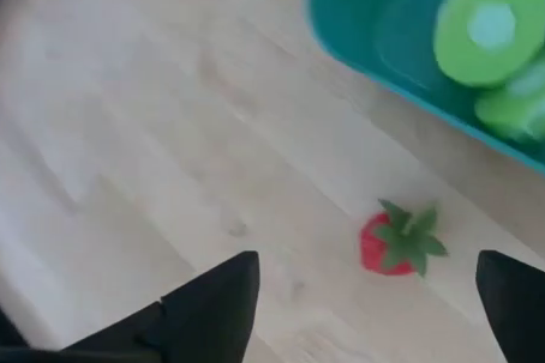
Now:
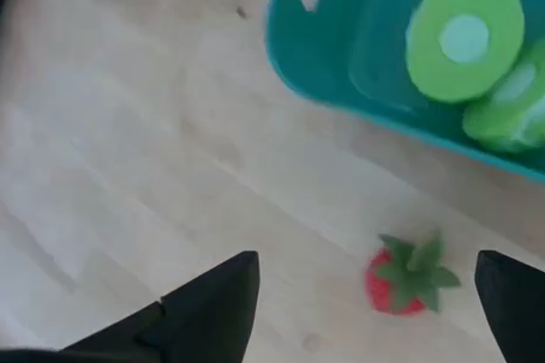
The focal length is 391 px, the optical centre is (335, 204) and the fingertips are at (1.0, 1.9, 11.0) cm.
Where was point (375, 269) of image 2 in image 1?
[372, 229]
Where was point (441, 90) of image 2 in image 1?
[461, 72]
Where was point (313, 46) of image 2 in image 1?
[350, 8]
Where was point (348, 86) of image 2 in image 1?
[373, 53]
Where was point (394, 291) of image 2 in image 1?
[387, 251]
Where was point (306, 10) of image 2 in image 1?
out of view
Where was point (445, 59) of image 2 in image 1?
[471, 43]
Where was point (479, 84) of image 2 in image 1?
[497, 72]
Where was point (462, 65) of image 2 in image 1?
[485, 51]
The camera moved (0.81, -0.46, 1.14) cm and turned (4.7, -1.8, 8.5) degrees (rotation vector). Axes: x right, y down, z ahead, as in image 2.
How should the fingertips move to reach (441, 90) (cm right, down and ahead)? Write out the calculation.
In image 1: (461, 72)
Lens distortion: small
Corrected for the turn = (461, 72) rotated by (-4.7, 1.8, -8.5) degrees = (453, 88)
Shift in x = 453 - 441 = 12 px
Pixels from centre = 453 - 335 = 118 px
Depth = (focal length * move right - pixels from centre * move ahead) / shift = (391 * 0.81 - 118 * 1.14) / 12 = (316.71 - 134.52) / 12 = 182.19 / 12 = 15.2 cm
Right of the camera = (x - centre x) * depth / focal length = (441 - 335) * 15.2 / 391 = 4.1 cm
Down from the camera = (y - centre y) * depth / focal length = (90 - 204) * 15.2 / 391 = -4.4 cm
Offset = (right, down, depth) - fingertips = (4.1, -4.4, 15.2) - (1.0, 1.9, 11.0) = (3.1, -6.3, 4.2) cm
Between the fingers? no
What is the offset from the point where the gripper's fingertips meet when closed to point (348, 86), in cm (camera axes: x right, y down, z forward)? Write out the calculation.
In image 1: (373, 53)
Lens distortion: small
Corrected for the turn = (373, 53) rotated by (-4.7, 1.8, -8.5) degrees = (364, 84)
Shift in x = 364 - 348 = 16 px
Pixels from centre = 364 - 335 = 29 px
Depth = (focal length * move right - pixels from centre * move ahead) / shift = (391 * 0.81 - 29 * 1.14) / 16 = (316.71 - 33.06) / 16 = 283.65 / 16 = 17.7 cm
Right of the camera = (x - centre x) * depth / focal length = (348 - 335) * 17.7 / 391 = 0.6 cm
Down from the camera = (y - centre y) * depth / focal length = (86 - 204) * 17.7 / 391 = -5.3 cm
Offset = (right, down, depth) - fingertips = (0.6, -5.3, 17.7) - (1.0, 1.9, 11.0) = (-0.4, -7.2, 6.7) cm
Between the fingers? no
